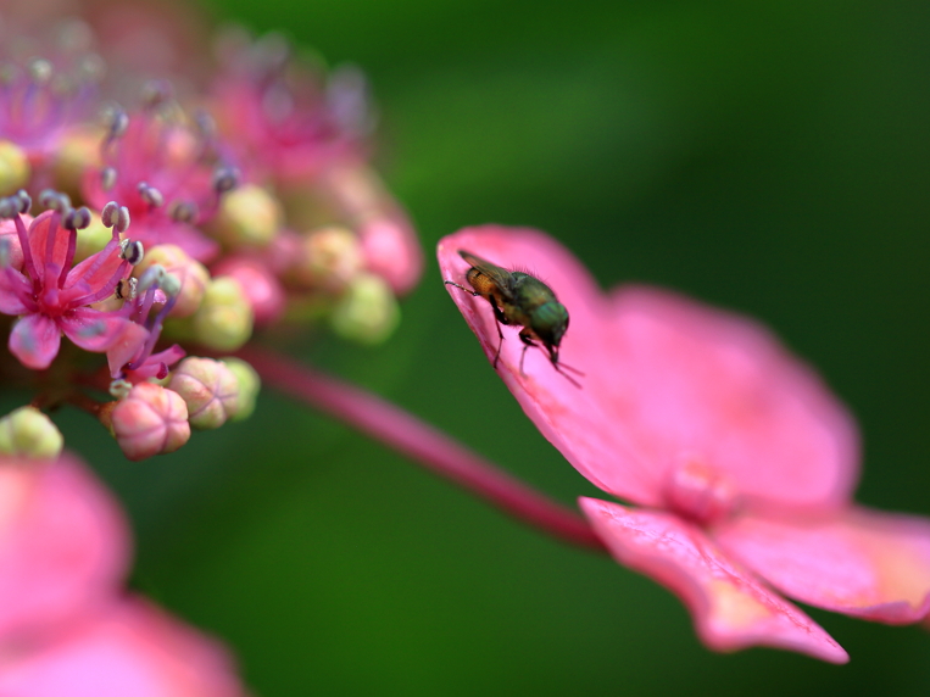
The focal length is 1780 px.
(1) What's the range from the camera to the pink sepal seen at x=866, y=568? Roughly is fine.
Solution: 3 inches
